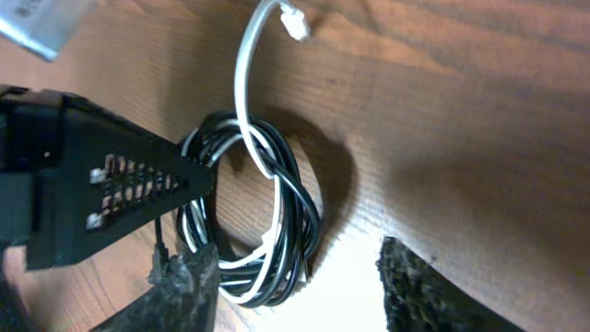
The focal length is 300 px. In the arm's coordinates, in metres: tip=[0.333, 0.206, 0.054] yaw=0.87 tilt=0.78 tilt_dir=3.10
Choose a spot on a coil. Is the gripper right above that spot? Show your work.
Coil: pixel (249, 212)
Spot straight below the gripper: (358, 252)
Gap right in the image ≈ -0.070 m
Gap up in the image ≈ 0.019 m
Image right, in the arm's axes = (cos(yaw), sin(yaw)) = (cos(0.87), sin(0.87)) = (0.645, 0.764)
Image up, in the arm's axes = (-sin(yaw), cos(yaw)) = (-0.764, 0.645)
Move = gap right · image right + gap up · image up = -0.070 · (0.645, 0.764) + 0.019 · (-0.764, 0.645) = (-0.060, -0.041) m
Target = tip + move = (0.333, 0.206) + (-0.060, -0.041) = (0.273, 0.165) m
Distance to move = √((-0.060)² + (-0.041)²) = 0.073 m
Lined up (within 0.02 m)? 0.073 ≥ 0.02, so no
